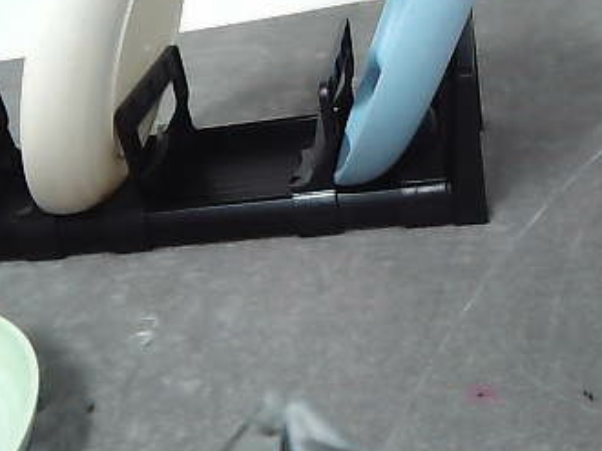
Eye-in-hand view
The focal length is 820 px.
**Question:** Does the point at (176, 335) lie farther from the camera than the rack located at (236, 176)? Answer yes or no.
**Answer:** no

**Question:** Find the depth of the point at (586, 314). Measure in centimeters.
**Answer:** around 32.8 centimeters

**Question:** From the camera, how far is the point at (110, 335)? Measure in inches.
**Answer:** around 15.0 inches

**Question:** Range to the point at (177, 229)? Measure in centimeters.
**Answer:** around 44.0 centimeters

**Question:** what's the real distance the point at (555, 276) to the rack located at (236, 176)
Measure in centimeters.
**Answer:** around 20.7 centimeters

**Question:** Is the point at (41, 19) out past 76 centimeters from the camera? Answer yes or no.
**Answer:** no

